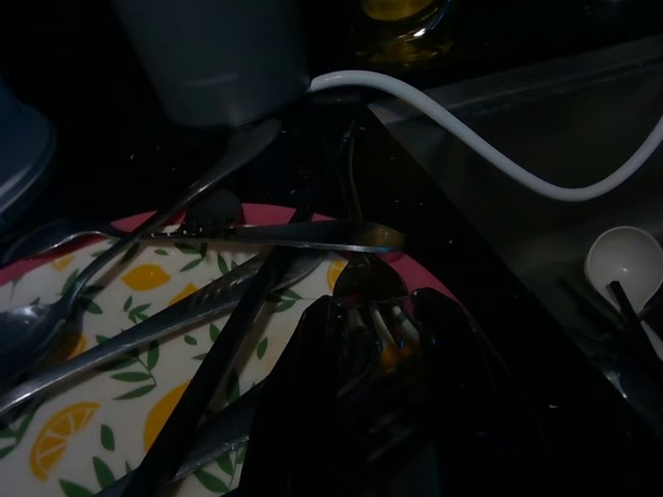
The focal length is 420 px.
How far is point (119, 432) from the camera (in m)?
0.116
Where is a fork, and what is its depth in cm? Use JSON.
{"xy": [365, 282], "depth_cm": 13.2}
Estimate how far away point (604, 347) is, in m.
0.378
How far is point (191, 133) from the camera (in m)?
0.274
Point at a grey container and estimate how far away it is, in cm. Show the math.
Pixel: (217, 52)
Edge pixels: (142, 63), (305, 63)
Size in the image = 305 - 142 = 163 px
Real size ≈ 10.2 cm
Depth = focal length × real size / size in the image = 420 × 10.2 / 163 = 26.3 cm
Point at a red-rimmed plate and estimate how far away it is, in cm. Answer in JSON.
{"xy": [105, 415], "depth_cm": 11.9}
